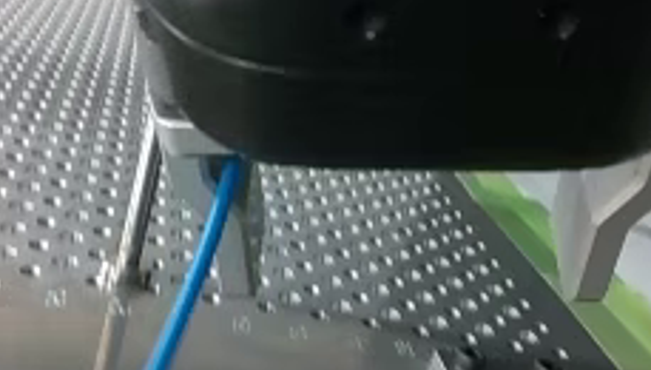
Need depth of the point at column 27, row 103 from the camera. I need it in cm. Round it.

The depth is 44 cm.

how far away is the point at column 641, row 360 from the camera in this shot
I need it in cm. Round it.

Somewhere near 35 cm.

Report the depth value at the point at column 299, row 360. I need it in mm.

That's 279 mm.

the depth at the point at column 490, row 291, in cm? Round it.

37 cm or so.

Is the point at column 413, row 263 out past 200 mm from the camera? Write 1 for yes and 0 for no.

1

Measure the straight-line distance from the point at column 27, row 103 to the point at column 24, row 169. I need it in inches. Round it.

Estimated: 3 in.

